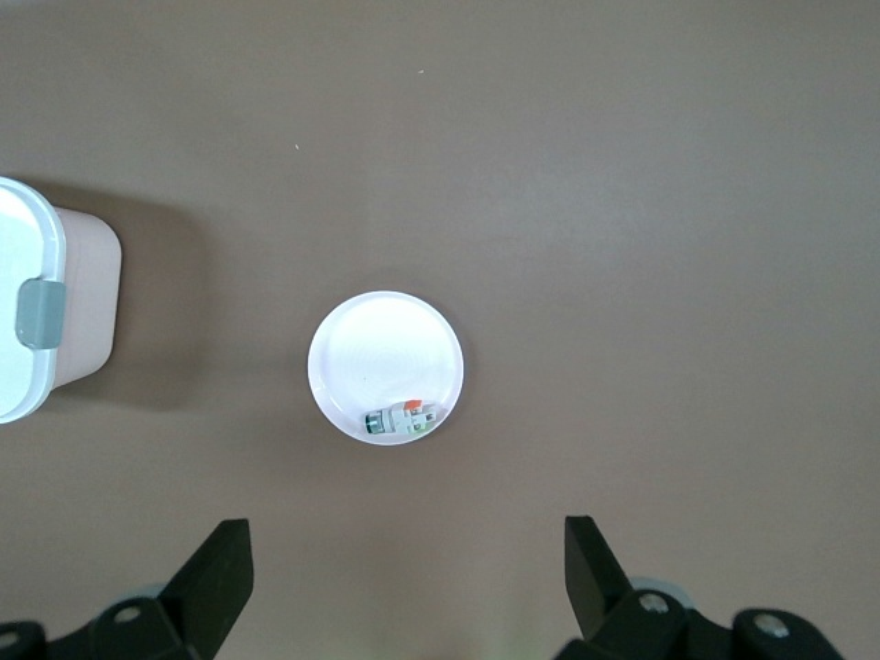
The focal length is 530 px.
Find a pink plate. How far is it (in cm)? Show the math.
Location: (387, 351)
Opposite edges: (308, 369), (464, 369)
Size in pixels = 464 - 308 = 156 px
True size ~ 18.4 cm
Distance = focal length * true size / size in pixels = 530 * 18.4 / 156 = 62.5 cm
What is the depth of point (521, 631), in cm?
67.9
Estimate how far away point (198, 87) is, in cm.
61.7
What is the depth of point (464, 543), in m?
0.668
